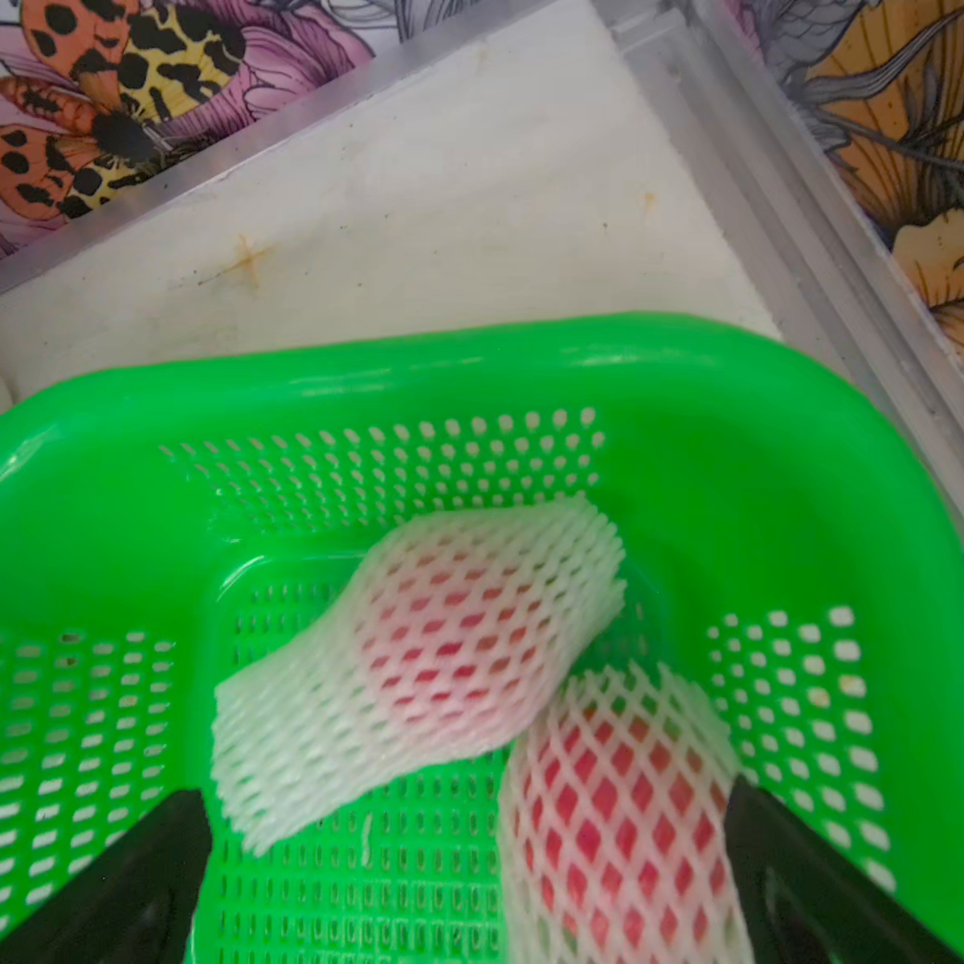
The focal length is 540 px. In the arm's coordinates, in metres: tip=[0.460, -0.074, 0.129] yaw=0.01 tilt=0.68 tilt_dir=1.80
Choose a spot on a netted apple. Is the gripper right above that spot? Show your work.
Netted apple: pixel (445, 643)
Spot straight below the gripper: (506, 740)
Offset right in the image ~ -0.015 m
Offset up in the image ~ 0.025 m
Image right, in the arm's axes = (cos(yaw), sin(yaw)) = (cos(0.01), sin(0.01)) = (1.000, 0.010)
Image up, in the arm's axes = (-sin(yaw), cos(yaw)) = (-0.010, 1.000)
Move = offset right * image right + offset up * image up = -0.015 * (1.000, 0.010) + 0.025 * (-0.010, 1.000) = (-0.015, 0.025) m
New position = tip + move = (0.460, -0.074) + (-0.015, 0.025) = (0.445, -0.049) m
Distance to move = sqrt((-0.015)**2 + 0.025**2) = 0.029 m
Lined up (within 0.02 m)? 0.029 >= 0.02, so no
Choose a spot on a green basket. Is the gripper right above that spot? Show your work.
Green basket: pixel (755, 394)
Spot straight below the gripper: (506, 740)
Offset right in the image ~ 0.063 m
Offset up in the image ~ 0.080 m
Image right, in the arm's axes = (cos(yaw), sin(yaw)) = (cos(0.01), sin(0.01)) = (1.000, 0.010)
Image up, in the arm's axes = (-sin(yaw), cos(yaw)) = (-0.010, 1.000)
Move = offset right * image right + offset up * image up = 0.063 * (1.000, 0.010) + 0.080 * (-0.010, 1.000) = (0.062, 0.081) m
New position = tip + move = (0.460, -0.074) + (0.062, 0.081) = (0.522, 0.007) m
Distance to move = sqrt(0.062**2 + 0.081**2) = 0.102 m
Lined up (within 0.02 m)? 0.102 >= 0.02, so no
